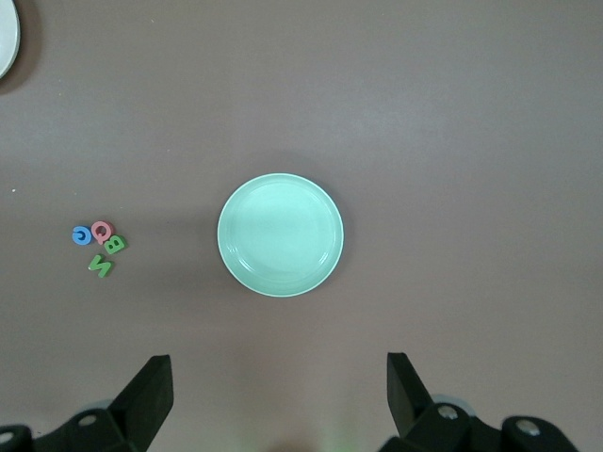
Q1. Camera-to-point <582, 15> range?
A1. around 21.0 in

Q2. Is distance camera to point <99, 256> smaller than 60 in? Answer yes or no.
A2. yes

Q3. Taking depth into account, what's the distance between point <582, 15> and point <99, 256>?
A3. around 32.9 in

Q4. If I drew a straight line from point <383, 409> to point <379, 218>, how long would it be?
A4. around 13.6 in

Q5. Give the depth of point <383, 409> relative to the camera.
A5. around 25.6 in

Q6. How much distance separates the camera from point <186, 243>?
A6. around 23.7 in

